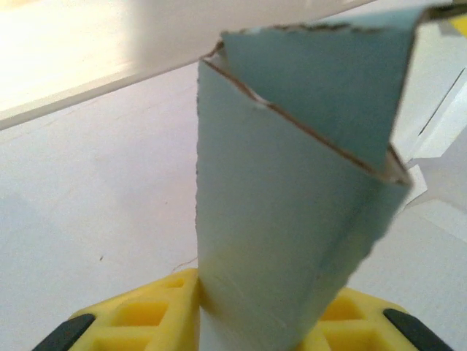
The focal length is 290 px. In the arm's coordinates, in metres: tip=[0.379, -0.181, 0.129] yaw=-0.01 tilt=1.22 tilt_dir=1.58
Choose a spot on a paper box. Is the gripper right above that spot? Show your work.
Paper box: pixel (292, 183)
Where the gripper would land: (238, 282)
Error right in the picture: about 0.014 m
Error up in the picture: about -0.005 m (as if seen from straight overhead; perspective puts the point's pixel above the landing spot)
Picture right, in the arm's axes = (cos(yaw), sin(yaw)) = (cos(-0.01), sin(-0.01)) = (1.000, -0.010)
Picture up, in the arm's axes = (-sin(yaw), cos(yaw)) = (0.010, 1.000)
Move = error right * picture right + error up * picture up = 0.014 * (1.000, -0.010) + (-0.005) * (0.010, 1.000) = (0.014, -0.005) m
Goal = tip + move = (0.379, -0.181) + (0.014, -0.005) = (0.393, -0.186) m
Length of the move = sqrt(0.014^2 + (-0.005)^2) = 0.015 m
Lined up (within 0.02 m)? 0.015 < 0.02, so yes
